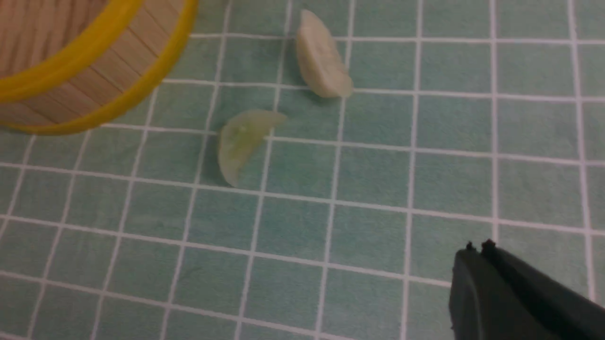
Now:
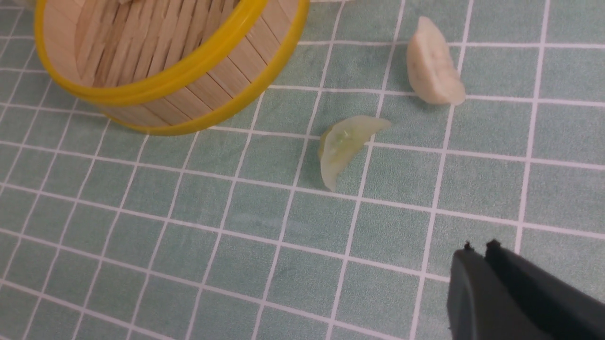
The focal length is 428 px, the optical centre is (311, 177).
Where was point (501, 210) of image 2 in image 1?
[392, 198]
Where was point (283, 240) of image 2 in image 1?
[187, 239]
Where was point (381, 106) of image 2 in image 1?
[278, 101]
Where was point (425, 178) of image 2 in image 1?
[322, 170]
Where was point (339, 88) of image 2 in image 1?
[236, 82]
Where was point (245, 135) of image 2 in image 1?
[140, 132]
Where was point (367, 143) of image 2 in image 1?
[266, 138]
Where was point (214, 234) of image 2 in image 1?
[114, 238]
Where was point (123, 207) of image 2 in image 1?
[11, 213]
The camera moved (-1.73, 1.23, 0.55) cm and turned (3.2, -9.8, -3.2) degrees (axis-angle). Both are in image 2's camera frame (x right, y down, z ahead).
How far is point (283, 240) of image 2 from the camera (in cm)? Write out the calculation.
Match in image 1: (187, 239)
Lens distortion: small
With the camera's turn undone = (187, 239) rotated by (-3.2, 9.8, 3.2) degrees = (259, 256)
Parallax in x = 259 - 283 = -24 px
Pixels from centre = 259 - 311 = -52 px
Depth = (focal length * move right - pixels from centre * move ahead) / parallax = (428 * (-1.73) - (-52) * 0.55) / (-24) = (-740.44 - (-28.6)) / (-24) = -711.84 / (-24) = 29.7 cm
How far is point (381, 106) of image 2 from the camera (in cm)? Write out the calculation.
Match in image 1: (278, 101)
Lens distortion: small
With the camera's turn undone = (278, 101) rotated by (-3.2, 9.8, 3.2) degrees = (355, 126)
Parallax in x = 355 - 381 = -26 px
Pixels from centre = 355 - 311 = 44 px
Depth = (focal length * move right - pixels from centre * move ahead) / parallax = (428 * (-1.73) - 44 * 0.55) / (-26) = (-740.44 - 24.2) / (-26) = -764.64 / (-26) = 29.4 cm
